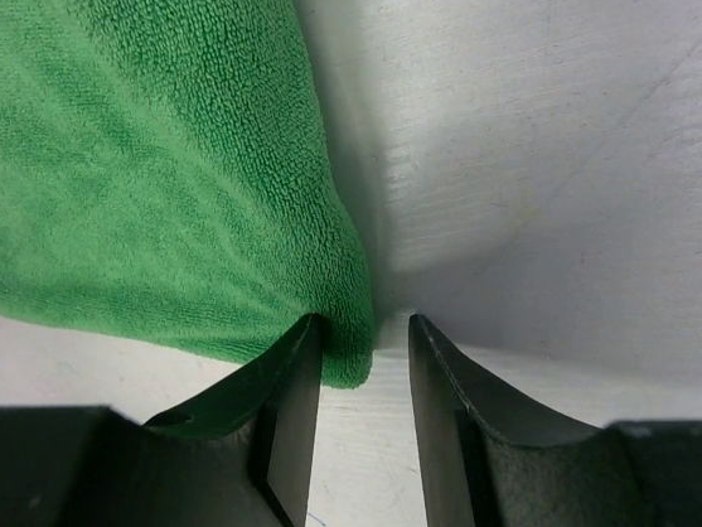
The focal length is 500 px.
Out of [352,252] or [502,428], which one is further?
[352,252]

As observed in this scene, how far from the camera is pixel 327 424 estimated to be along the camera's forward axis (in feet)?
0.65

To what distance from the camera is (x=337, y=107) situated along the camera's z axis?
0.12 metres

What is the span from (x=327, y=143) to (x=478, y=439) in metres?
0.09

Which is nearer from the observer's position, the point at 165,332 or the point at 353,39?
the point at 353,39

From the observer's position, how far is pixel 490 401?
0.08m

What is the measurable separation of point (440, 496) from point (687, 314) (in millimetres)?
75

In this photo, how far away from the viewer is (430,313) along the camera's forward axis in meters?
0.15

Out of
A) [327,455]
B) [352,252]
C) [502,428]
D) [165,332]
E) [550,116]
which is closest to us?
[502,428]

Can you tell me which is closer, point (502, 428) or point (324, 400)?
point (502, 428)

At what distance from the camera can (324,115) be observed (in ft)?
0.42

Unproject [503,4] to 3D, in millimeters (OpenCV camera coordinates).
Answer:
(30, -52, 98)

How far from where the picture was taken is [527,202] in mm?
117

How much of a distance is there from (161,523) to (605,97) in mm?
104

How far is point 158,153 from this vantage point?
0.468ft

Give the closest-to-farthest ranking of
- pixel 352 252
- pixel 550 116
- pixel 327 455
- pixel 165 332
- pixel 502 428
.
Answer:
pixel 502 428
pixel 550 116
pixel 352 252
pixel 165 332
pixel 327 455

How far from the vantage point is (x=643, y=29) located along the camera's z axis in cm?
9.0

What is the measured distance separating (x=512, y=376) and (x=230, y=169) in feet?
0.33

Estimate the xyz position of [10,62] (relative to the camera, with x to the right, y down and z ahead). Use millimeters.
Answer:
(-100, -59, 148)

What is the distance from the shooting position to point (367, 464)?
0.667 feet

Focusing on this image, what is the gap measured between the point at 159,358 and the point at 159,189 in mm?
105

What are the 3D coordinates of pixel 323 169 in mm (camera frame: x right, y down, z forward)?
(-7, -23, 122)
